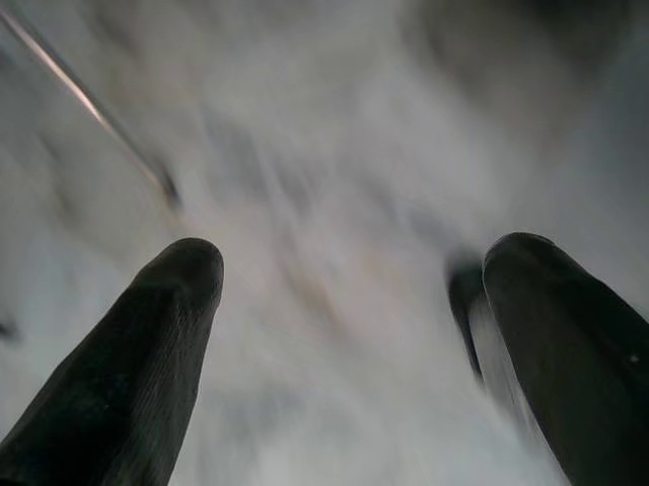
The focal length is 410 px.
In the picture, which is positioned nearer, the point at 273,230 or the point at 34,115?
the point at 273,230

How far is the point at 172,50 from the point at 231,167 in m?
0.301

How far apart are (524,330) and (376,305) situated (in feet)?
1.758

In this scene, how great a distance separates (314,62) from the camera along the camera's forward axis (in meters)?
0.727

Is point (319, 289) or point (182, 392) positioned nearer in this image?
point (182, 392)

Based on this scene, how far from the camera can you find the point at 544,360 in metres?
0.076

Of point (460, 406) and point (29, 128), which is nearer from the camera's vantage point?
point (460, 406)

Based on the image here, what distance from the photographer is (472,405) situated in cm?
57.2

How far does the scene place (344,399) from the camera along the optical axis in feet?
2.018

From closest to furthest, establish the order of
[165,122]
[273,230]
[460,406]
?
1. [460,406]
2. [273,230]
3. [165,122]

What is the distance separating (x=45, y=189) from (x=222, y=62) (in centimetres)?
44.7

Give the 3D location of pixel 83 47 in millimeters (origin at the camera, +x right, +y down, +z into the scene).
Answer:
(-496, -409, 825)

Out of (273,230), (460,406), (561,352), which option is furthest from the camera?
(273,230)

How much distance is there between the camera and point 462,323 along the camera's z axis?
1.914 ft

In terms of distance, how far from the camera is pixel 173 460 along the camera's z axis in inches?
2.90

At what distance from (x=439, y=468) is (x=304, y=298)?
31.2 cm

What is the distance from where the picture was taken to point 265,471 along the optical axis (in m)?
0.638

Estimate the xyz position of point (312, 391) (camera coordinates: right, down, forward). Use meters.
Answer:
(-0.019, 0.224, 0.626)

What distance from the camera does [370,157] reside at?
2.079 ft

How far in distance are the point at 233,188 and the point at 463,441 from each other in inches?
20.64

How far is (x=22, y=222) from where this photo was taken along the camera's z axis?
0.832 m

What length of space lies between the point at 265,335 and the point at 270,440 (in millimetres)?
164

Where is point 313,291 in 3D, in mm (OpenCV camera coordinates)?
(-18, 70, 635)
